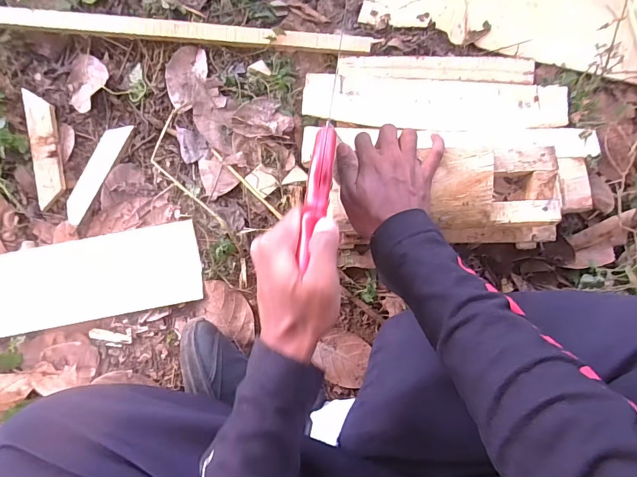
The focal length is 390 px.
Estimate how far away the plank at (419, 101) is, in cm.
53.3
